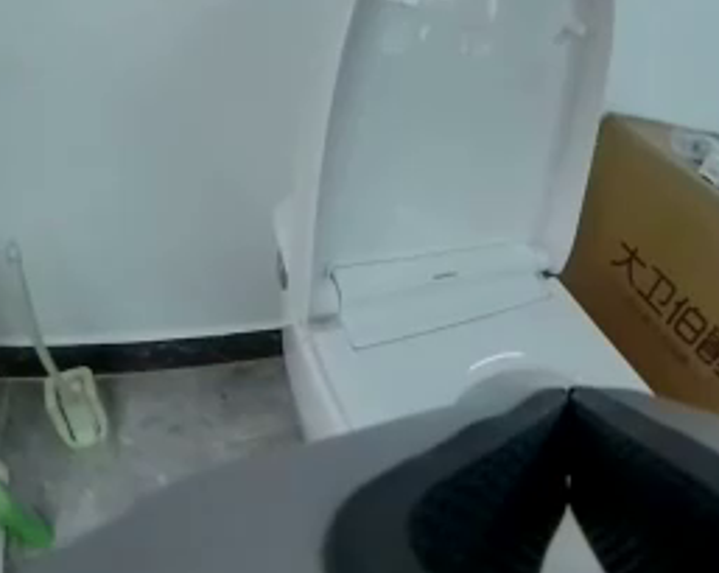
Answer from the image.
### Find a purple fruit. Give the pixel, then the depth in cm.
purple fruit not visible

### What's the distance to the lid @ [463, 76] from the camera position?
approximately 42.3 cm

